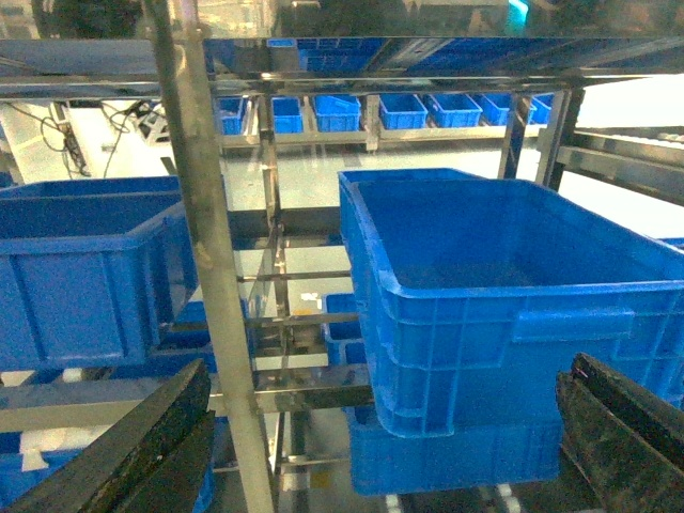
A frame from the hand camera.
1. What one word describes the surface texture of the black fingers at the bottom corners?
Ridged
2. how far is it point (515, 123) to the crate at pixel (502, 310)
Round it.
about 90cm
3. I need to know which is nearer the camera, point (117, 454) or the crate at pixel (502, 310).
point (117, 454)
4. Kindly provide the distance between point (199, 416) and point (453, 480). Round it.
about 86cm
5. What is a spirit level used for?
Checking if a surface is level
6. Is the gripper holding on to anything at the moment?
No, it looks empty
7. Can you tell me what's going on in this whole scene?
Blue plastic containers sit on a metal rack with upright posts and horizontal rails, and more of them are visible in the background. Two dark gripper fingers reach in from the bottom corners of the view.
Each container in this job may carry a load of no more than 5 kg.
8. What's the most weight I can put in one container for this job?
You can put up to 5 kg in each container.
9. What is the true 3D distance from point (102, 372) to point (605, 305)? Round it.
about 58cm
